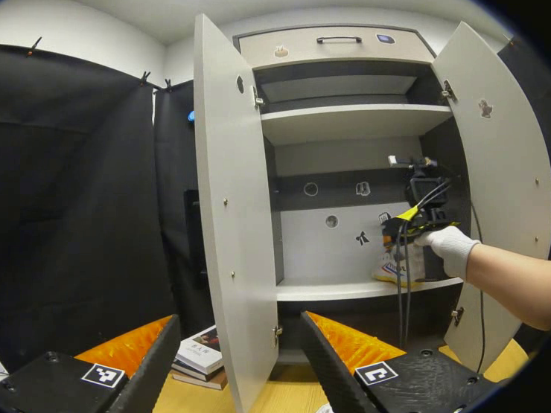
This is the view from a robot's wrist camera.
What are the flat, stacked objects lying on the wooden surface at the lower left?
Books
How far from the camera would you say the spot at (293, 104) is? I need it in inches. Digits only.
28.0
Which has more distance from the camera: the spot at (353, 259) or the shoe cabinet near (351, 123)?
spot at (353, 259)
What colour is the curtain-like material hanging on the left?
Black
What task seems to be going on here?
Someone is using a hand-held gripper to place a bag on a cabinet shelf or take it off.
